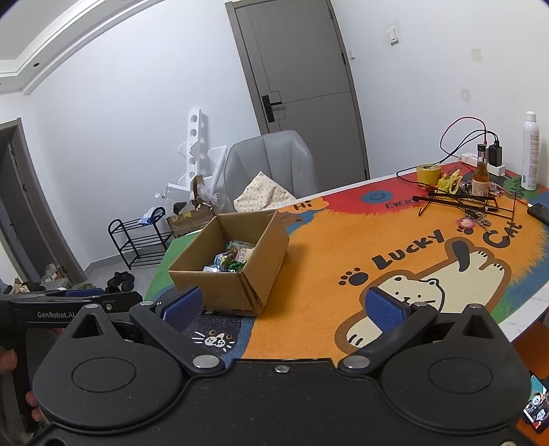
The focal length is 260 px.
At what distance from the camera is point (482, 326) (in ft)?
0.218

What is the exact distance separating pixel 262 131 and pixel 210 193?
690 mm

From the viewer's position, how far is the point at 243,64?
1.821 m

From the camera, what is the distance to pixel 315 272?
491mm

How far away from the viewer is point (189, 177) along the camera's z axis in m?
2.048

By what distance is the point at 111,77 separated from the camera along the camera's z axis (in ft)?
5.471

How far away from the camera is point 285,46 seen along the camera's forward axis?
1779 millimetres

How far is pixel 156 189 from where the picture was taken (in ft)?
7.173

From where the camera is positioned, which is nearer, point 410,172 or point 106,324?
point 106,324

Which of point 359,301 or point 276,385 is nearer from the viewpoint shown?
point 276,385

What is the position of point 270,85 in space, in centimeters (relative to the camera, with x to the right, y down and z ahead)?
(-9.3, -118.4, 192.5)

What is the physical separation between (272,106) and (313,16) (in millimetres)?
946

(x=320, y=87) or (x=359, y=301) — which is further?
(x=320, y=87)

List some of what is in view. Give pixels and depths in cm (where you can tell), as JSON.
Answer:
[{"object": "small brown bottle", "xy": [481, 175], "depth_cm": 51.6}, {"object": "black wire stand", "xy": [459, 202]}]

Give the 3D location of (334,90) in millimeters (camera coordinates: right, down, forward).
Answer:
(458, -1185, 1985)

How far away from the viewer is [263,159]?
53.64 inches

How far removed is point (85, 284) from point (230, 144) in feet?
7.445

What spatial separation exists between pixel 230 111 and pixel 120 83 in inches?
43.32
